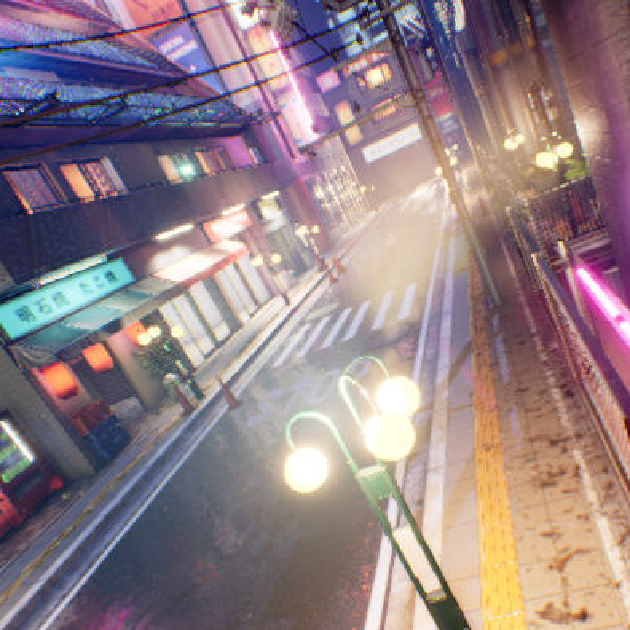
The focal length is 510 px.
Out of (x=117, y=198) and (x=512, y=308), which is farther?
(x=117, y=198)

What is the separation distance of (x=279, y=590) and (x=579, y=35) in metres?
8.07

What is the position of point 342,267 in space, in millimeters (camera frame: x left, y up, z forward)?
(-1395, 2121, 23579)

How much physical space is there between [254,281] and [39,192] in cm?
1106

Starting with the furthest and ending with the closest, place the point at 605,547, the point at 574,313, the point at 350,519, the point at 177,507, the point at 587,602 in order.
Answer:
1. the point at 177,507
2. the point at 350,519
3. the point at 605,547
4. the point at 587,602
5. the point at 574,313

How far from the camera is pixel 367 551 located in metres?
5.44

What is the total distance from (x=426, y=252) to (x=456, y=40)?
1041 inches

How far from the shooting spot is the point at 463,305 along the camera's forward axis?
35.3 feet

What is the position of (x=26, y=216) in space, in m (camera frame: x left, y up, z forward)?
(5.80, 1.98, 11.69)

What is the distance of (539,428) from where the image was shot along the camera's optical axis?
553 centimetres

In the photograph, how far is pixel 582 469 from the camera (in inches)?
181

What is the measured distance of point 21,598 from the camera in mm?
8034

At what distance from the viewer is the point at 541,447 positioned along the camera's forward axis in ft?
17.1

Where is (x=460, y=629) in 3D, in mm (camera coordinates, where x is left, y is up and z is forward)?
(-1083, -2342, 3543)

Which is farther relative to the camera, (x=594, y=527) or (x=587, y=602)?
(x=594, y=527)

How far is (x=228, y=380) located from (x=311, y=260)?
14.7 meters

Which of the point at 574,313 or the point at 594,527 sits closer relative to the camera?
the point at 574,313

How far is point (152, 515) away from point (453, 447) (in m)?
5.64

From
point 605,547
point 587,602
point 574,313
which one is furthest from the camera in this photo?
point 605,547

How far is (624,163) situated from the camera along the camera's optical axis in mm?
6757

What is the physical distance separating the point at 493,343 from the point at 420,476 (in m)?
3.07

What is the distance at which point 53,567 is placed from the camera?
8.53 m

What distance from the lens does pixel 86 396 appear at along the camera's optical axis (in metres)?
13.5
